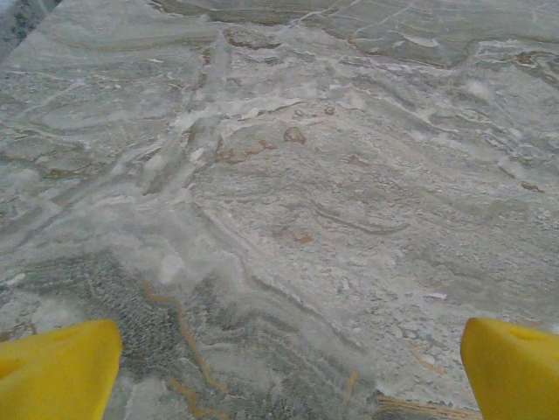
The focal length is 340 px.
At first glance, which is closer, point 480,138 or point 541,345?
point 541,345

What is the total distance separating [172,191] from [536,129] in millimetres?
230

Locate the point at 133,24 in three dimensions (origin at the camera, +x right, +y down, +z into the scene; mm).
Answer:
(-134, -165, 302)

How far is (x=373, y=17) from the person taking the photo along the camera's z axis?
30.5 centimetres

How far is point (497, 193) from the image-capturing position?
0.189m

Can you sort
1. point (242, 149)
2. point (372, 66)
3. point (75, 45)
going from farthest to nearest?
point (75, 45) → point (372, 66) → point (242, 149)

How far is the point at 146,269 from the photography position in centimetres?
16.4

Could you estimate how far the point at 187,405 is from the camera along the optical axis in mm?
131

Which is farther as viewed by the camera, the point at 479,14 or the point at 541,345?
the point at 479,14

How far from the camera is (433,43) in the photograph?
0.279m

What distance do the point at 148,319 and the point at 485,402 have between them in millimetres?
129

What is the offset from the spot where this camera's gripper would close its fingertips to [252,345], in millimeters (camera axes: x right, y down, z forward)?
(-14, 22, 51)

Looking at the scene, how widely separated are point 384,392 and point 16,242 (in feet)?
0.621

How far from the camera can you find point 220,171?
7.90 inches

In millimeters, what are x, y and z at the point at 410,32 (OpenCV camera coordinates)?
(107, -151, 289)

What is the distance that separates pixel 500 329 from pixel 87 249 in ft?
0.575

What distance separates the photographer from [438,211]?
0.599 feet

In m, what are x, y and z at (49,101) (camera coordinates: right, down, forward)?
(-0.166, -0.077, 0.240)

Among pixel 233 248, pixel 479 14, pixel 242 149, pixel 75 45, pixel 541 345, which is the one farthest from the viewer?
pixel 479 14

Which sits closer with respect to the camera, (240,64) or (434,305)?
(434,305)

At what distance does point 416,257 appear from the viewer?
167 millimetres

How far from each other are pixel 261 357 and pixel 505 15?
35.5 centimetres

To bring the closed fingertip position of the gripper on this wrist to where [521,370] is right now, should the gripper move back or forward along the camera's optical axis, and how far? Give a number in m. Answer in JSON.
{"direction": "back", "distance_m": 0.022}

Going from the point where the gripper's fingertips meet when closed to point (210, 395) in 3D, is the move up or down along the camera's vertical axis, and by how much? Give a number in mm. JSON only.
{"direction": "down", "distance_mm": 37}

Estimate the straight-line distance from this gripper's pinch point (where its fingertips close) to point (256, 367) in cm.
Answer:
5.6

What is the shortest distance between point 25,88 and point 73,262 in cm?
16.5

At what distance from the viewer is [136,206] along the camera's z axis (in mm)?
186
